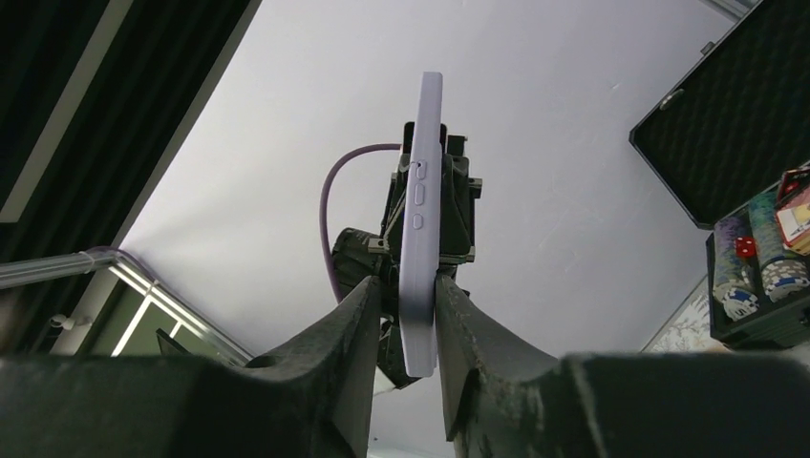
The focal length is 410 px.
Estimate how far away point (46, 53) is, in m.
1.61
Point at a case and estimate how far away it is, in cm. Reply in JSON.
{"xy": [721, 137], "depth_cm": 59.3}
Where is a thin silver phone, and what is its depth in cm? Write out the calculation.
Position in the image: (423, 191)
Edge pixels: (404, 224), (439, 225)
Size in the image = √((439 - 404)² + (225 - 224)²) = 35 px
True size ≈ 1.3 cm
Depth = focal length × true size / size in the image = 410 × 1.3 / 35 = 15.2 cm
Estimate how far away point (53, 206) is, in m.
1.98
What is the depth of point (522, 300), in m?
0.77
